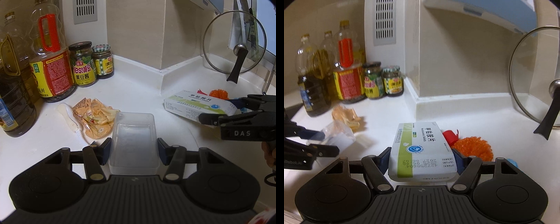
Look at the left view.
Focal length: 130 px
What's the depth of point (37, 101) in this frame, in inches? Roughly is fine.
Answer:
12 in.
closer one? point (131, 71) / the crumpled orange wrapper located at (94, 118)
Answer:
It's the crumpled orange wrapper located at (94, 118).
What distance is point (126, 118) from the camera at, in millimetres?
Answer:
173 mm from the camera.
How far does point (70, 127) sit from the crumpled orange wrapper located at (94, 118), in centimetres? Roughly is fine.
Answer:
Around 7 cm, point to point.
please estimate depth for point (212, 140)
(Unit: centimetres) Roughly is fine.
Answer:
Roughly 21 cm.
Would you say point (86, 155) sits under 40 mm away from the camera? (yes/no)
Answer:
No.
